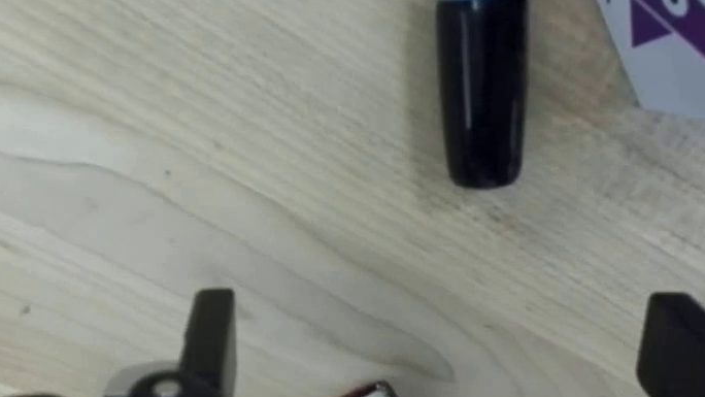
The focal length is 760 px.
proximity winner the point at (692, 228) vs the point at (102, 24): The point at (102, 24)
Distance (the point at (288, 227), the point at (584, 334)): 102 mm
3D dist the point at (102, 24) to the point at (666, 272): 183 mm
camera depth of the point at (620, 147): 231 mm
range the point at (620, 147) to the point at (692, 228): 37 mm
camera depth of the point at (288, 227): 216 mm
